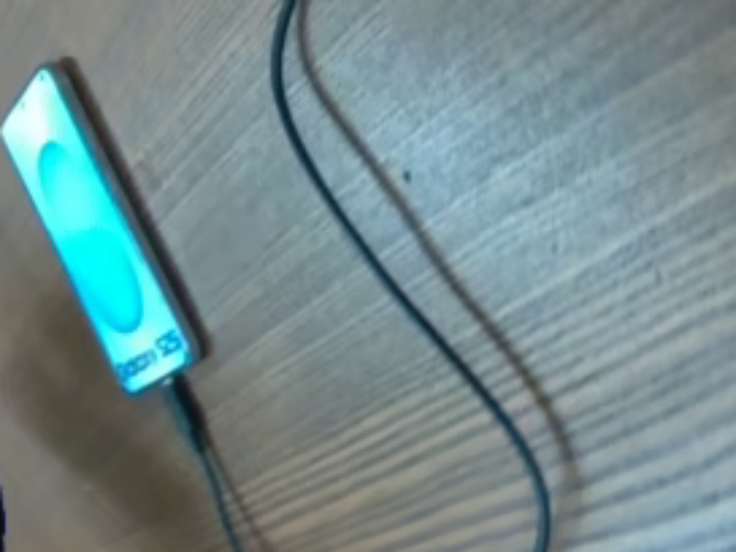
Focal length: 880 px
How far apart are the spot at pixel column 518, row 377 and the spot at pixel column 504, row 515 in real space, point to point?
The distance from the spot at pixel column 518, row 377 to the spot at pixel column 504, row 515 is 5.3 centimeters.
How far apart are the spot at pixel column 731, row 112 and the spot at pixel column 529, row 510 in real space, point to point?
The distance from the spot at pixel column 731, row 112 to the spot at pixel column 529, row 510 is 14.6 centimeters.
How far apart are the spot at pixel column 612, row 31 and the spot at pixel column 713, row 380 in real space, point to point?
The distance from the spot at pixel column 612, row 31 to the spot at pixel column 713, row 380 is 9.4 centimeters.
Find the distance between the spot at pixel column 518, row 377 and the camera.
The spot at pixel column 518, row 377 has a depth from the camera of 27.1 centimeters.
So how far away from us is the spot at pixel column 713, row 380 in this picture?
Relative to the camera, the spot at pixel column 713, row 380 sits at a depth of 22.6 centimeters.
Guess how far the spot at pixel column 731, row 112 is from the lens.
Along the camera's viewing axis, the spot at pixel column 731, row 112 is 19.9 centimeters out.
